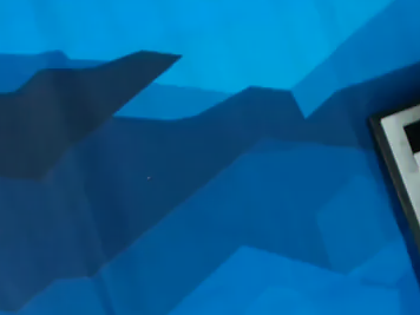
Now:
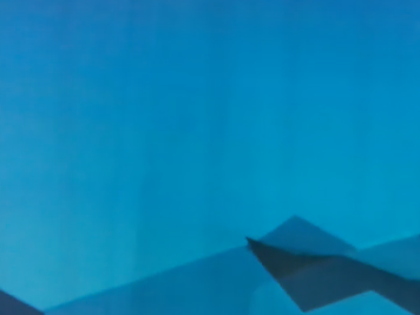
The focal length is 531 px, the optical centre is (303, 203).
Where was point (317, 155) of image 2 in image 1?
out of view
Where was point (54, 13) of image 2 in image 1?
out of view
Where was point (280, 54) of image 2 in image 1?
out of view
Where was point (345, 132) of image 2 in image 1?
out of view
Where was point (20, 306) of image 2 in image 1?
[273, 92]
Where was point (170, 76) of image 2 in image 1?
out of view
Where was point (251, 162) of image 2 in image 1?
out of view
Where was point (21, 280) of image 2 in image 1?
[267, 73]
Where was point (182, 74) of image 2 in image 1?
out of view
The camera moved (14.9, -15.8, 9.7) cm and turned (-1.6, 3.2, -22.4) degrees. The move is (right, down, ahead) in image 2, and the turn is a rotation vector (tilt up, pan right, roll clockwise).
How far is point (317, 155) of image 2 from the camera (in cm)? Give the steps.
In image 1: out of view, so can't triangulate
Estimated depth ~ 29.1 cm
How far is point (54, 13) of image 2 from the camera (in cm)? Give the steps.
In image 1: out of view, so can't triangulate
Estimated depth ~ 28.1 cm
